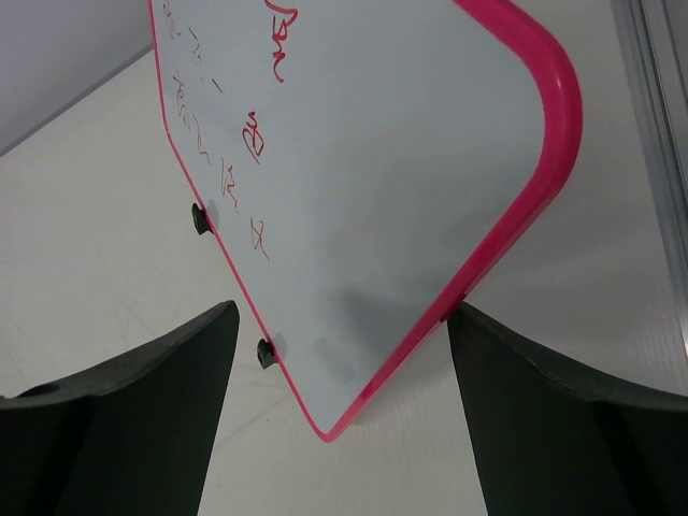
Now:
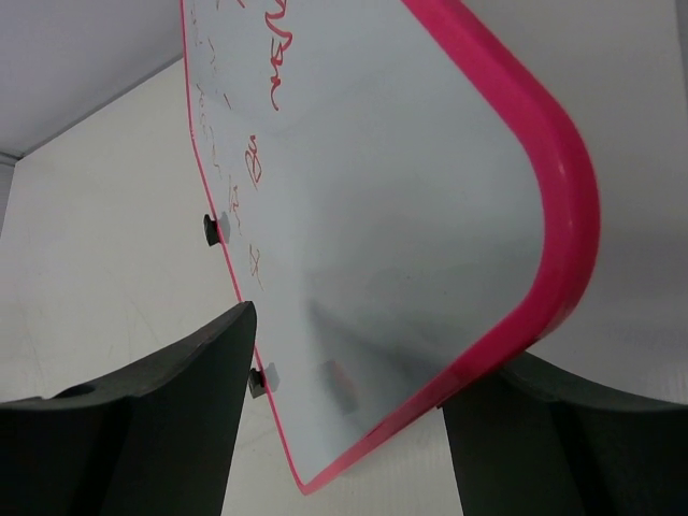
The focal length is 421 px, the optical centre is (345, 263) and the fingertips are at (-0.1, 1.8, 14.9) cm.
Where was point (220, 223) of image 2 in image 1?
[209, 210]
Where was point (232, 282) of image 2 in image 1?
[228, 264]
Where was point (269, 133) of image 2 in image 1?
[272, 106]
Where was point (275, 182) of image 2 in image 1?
[280, 153]
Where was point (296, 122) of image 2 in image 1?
[303, 90]
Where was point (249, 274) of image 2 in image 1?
[251, 249]
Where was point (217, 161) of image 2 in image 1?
[204, 148]
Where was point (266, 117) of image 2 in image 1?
[268, 91]
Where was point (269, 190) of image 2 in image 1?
[273, 162]
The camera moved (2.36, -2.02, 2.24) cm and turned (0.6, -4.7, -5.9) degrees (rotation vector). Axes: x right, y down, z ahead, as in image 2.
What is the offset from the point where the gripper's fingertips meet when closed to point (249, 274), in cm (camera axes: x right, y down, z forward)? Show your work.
Match in image 1: (251, 249)
Lens distortion: small
With the camera's turn undone = (251, 249) rotated by (-0.6, 4.7, 5.9) degrees = (288, 246)
Shift in x = 288 - 249 = 39 px
Pixels from centre = 288 - 345 = -57 px
Depth = (focal length * move right - pixels from centre * move ahead) / shift = (421 * 2.36 - (-57) * 2.24) / 39 = (993.56 - (-127.68)) / 39 = 1121.24 / 39 = 28.7 cm
Right of the camera = (x - centre x) * depth / focal length = (249 - 345) * 28.7 / 421 = -6.5 cm
Down from the camera = (y - centre y) * depth / focal length = (274 - 263) * 28.7 / 421 = 0.7 cm
From the fingertips = (right, down, depth) - fingertips = (-6.5, 0.7, 28.7) - (-0.1, 1.8, 14.9) = (-6.4, -1.1, 13.8) cm
Between the fingers? no
